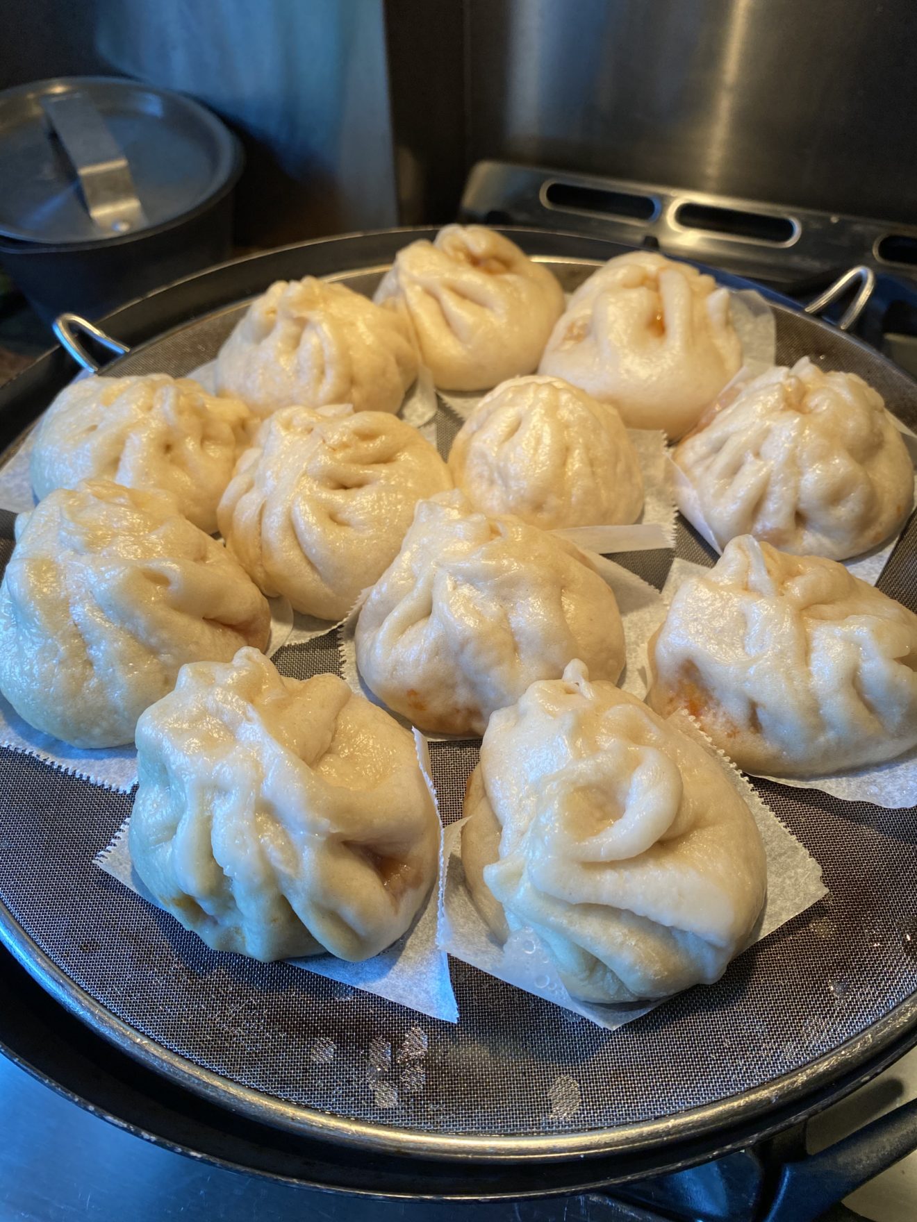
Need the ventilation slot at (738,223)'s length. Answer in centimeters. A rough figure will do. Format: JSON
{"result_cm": 6}
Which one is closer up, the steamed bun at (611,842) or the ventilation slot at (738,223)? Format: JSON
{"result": "steamed bun"}
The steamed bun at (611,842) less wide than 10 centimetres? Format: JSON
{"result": true}
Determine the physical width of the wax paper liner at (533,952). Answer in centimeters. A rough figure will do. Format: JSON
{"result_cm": 11}
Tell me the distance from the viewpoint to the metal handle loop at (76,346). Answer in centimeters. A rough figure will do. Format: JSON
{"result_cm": 50}
